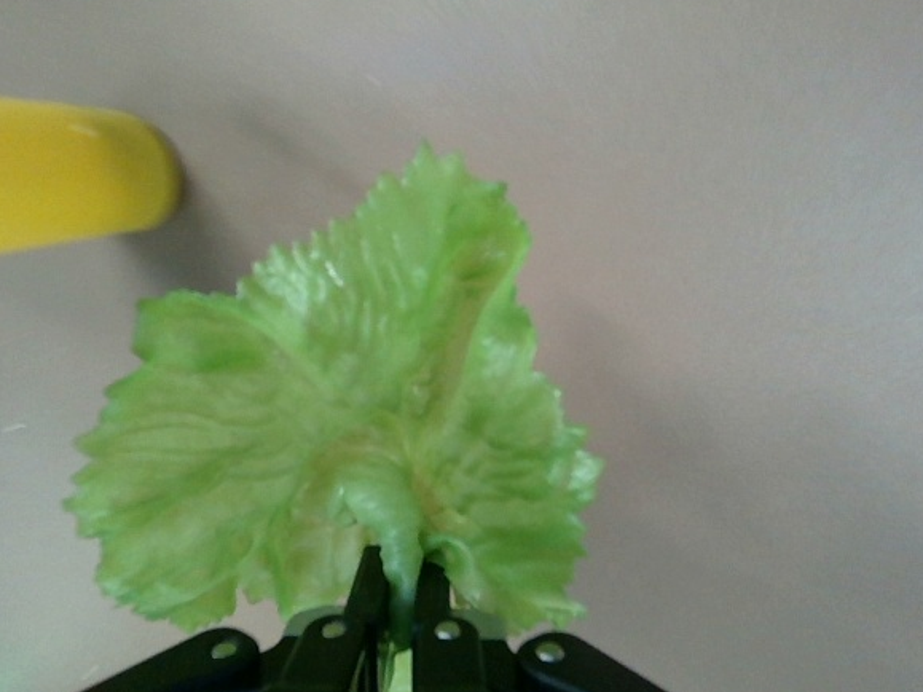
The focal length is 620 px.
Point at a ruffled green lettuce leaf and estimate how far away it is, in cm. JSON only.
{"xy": [349, 423], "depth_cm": 14.9}
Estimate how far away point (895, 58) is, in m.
0.188
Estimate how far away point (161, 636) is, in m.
0.331
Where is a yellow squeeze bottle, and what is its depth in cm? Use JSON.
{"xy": [34, 177], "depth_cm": 18.8}
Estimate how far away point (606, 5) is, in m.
0.201
